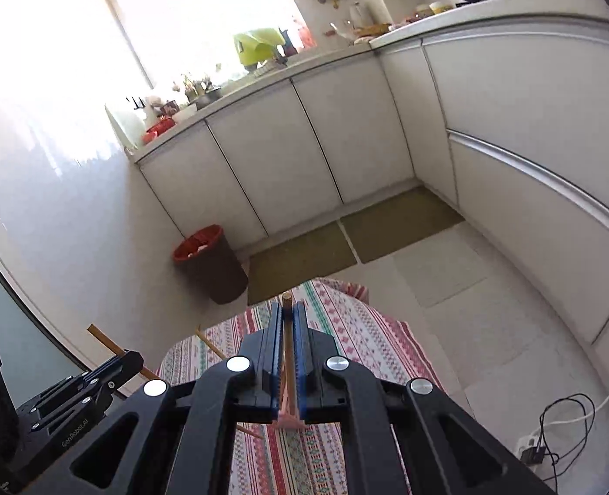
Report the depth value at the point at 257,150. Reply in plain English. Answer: I'd say 110.4 cm.
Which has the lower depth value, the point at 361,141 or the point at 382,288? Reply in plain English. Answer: The point at 382,288 is closer.
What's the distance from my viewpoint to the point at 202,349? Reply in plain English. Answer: 61.4 cm, roughly.
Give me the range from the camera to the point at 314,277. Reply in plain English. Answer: Its depth is about 110.2 cm.
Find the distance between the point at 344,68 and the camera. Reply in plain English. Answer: Approximately 94.5 cm.
